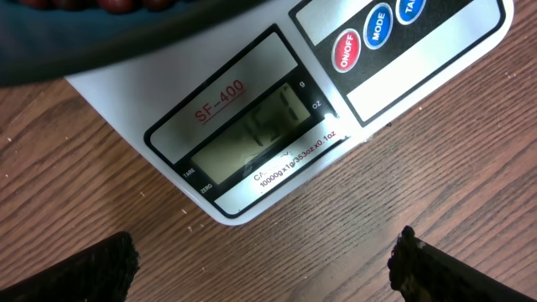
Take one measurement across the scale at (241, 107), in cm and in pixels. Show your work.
True size ~ 15.7 cm
Opposite edges: (142, 155), (512, 15)
Size in the image = sqrt((512 - 142)**2 + (155 - 15)**2) = 396 px
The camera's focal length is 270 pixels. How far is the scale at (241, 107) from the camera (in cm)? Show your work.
Depth = focal length * true size / size in the image = 270 * 15.7 / 396 = 10.7 cm
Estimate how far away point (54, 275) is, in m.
0.06
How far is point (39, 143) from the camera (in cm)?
12.9
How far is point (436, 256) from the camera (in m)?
0.08
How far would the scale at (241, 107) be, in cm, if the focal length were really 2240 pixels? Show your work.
Depth = focal length * true size / size in the image = 2240 * 15.7 / 396 = 88.8 cm
